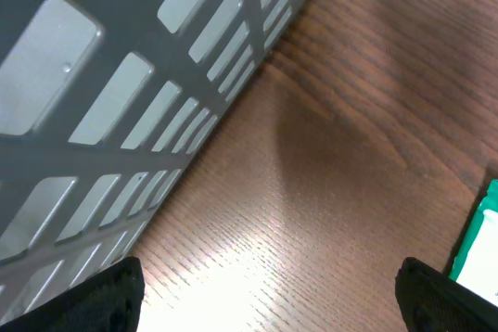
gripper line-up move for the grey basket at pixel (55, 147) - Left 6.0 centimetres and up 4.0 centimetres
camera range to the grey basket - 8.5 centimetres
